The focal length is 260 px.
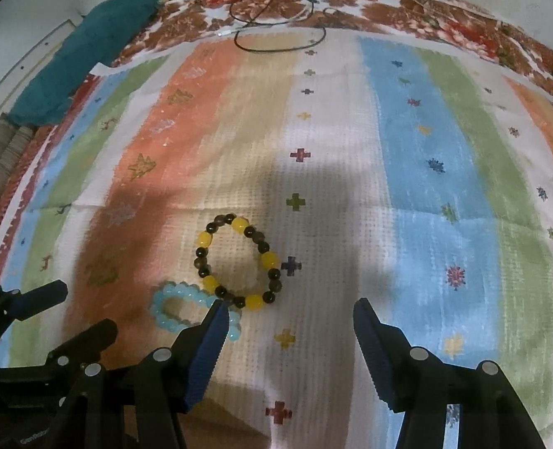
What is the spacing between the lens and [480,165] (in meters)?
0.218

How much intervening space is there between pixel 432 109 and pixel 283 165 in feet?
0.720

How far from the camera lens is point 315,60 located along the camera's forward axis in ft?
1.105

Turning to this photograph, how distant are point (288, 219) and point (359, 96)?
19.7 centimetres

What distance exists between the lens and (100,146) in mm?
319

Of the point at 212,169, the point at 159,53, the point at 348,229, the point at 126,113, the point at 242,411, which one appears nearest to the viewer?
the point at 242,411

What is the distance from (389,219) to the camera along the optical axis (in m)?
0.201

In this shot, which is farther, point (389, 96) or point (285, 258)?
point (389, 96)

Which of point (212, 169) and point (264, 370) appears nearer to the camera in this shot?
point (264, 370)

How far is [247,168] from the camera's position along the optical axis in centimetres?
25.0

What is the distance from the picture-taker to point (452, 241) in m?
0.184

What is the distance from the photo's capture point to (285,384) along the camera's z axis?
0.519 ft

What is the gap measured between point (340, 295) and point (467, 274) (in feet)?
0.379

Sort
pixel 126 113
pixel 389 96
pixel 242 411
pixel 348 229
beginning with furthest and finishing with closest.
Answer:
1. pixel 126 113
2. pixel 389 96
3. pixel 348 229
4. pixel 242 411

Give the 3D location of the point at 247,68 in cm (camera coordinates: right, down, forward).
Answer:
(-4.8, -24.5, 34.4)

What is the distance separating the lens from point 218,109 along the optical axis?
0.303 m

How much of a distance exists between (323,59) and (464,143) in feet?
0.793

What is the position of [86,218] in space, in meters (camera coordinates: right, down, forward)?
(-0.235, -0.013, 0.251)

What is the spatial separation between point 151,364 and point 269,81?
0.353 m

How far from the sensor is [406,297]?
0.172 meters

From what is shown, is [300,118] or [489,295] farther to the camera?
[300,118]

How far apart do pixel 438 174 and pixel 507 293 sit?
137 millimetres

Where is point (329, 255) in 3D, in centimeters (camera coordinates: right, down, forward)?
(4.2, 2.5, 19.8)
